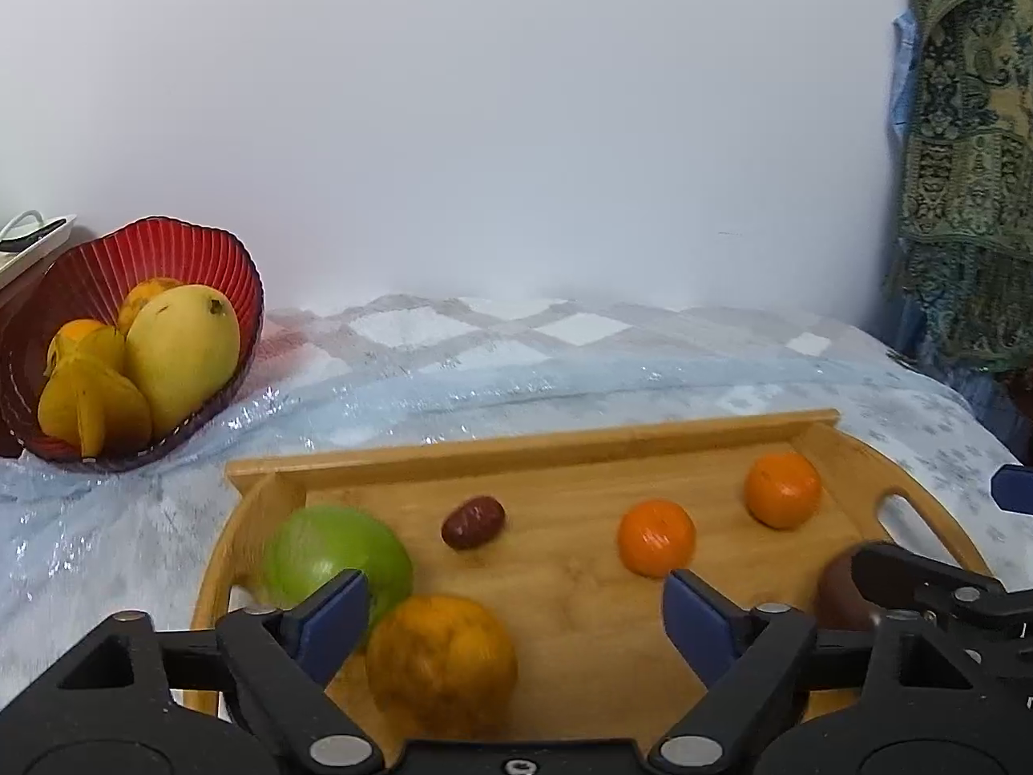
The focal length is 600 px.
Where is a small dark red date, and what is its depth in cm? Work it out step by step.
Pixel: (475, 522)
Edges: (445, 542), (501, 505)
Size in the image = √((501 − 445)² + (542 − 505)²) = 67 px
True size ≈ 3.2 cm
Distance = focal length × true size ÷ size in the image = 600 × 3.2 ÷ 67 = 28.7 cm
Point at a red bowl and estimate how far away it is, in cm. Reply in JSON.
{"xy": [88, 280], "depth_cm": 38.2}
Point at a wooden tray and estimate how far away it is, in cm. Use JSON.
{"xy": [600, 671], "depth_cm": 23.0}
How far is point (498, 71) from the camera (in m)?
0.481
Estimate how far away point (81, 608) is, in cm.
23.6
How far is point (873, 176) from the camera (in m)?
0.583
